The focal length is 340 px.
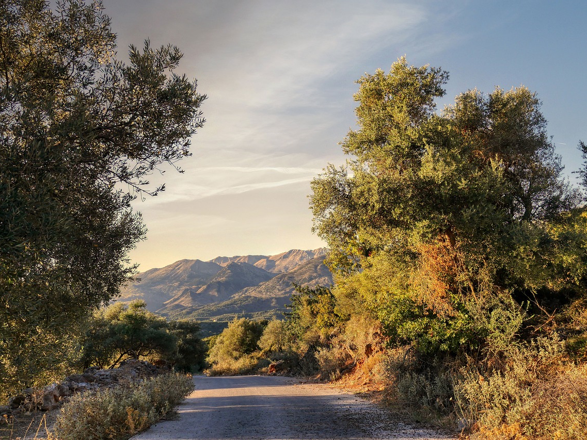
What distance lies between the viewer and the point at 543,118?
697 inches

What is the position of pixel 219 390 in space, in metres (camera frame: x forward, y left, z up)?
(18.37, 4.08, -9.33)

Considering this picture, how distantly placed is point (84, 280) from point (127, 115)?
4301mm

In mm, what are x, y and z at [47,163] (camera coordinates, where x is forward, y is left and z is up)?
(5308, 3949, 903)

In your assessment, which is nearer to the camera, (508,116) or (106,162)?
(106,162)

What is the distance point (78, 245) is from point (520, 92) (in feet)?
68.2

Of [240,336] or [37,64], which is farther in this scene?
[240,336]

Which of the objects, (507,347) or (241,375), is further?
(241,375)

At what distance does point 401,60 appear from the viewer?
639 inches

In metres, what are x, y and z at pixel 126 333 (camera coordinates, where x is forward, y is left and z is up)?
(30.22, 15.16, -10.36)

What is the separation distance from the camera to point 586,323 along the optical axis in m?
13.0

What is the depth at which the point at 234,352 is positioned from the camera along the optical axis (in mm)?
43628

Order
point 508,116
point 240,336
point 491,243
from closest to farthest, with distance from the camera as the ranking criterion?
point 491,243
point 508,116
point 240,336

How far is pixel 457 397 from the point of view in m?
9.09

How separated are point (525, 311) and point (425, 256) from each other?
12.9ft

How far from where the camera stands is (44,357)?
641cm

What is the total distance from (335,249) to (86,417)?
34.8 feet

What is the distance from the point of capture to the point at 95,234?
8.49 meters

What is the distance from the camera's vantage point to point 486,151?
16.7m

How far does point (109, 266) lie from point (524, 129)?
18.9m

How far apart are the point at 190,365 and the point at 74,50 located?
41922 mm

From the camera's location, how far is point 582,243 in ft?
47.0

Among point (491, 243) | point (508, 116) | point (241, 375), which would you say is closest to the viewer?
point (491, 243)
